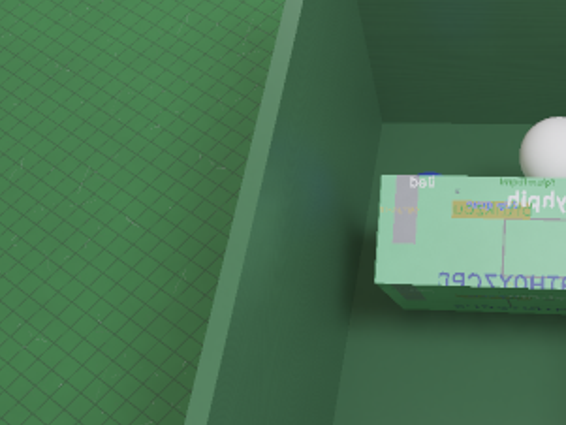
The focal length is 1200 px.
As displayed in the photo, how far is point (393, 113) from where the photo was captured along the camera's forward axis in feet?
2.828

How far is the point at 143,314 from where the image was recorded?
81.8cm

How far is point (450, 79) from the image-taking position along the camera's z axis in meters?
0.822

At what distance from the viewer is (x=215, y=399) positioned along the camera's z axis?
1.696 feet
